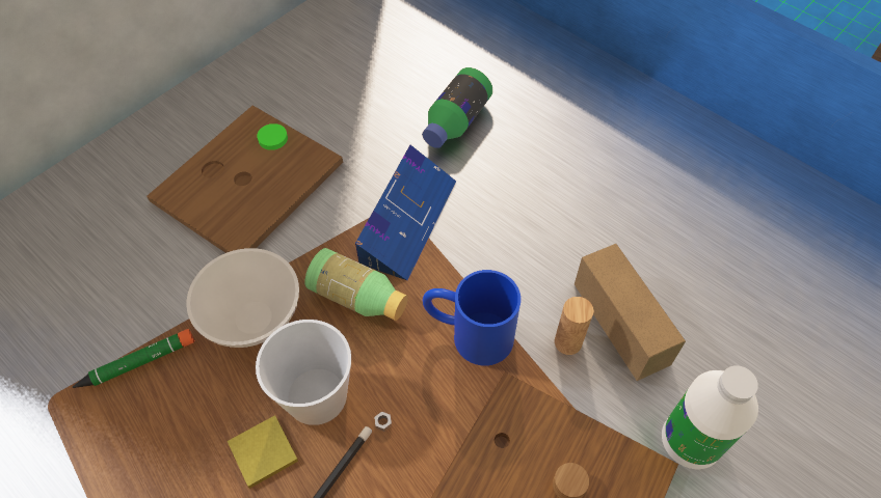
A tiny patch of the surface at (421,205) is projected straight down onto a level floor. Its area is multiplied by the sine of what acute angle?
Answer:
54°
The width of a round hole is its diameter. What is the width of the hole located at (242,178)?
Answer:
2 cm
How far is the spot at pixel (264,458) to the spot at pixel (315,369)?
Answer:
10 cm
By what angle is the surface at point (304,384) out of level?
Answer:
0°
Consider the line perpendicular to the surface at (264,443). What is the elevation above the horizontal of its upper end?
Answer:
90°
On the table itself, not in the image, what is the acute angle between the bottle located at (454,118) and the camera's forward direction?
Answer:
31°
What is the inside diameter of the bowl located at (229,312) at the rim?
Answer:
11 cm
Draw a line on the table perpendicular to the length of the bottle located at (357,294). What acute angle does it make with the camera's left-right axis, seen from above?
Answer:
62°
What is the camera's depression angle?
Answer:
57°
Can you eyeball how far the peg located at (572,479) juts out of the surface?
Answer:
2 cm
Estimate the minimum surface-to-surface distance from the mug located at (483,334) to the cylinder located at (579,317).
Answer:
4 cm
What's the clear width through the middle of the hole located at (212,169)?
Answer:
3 cm
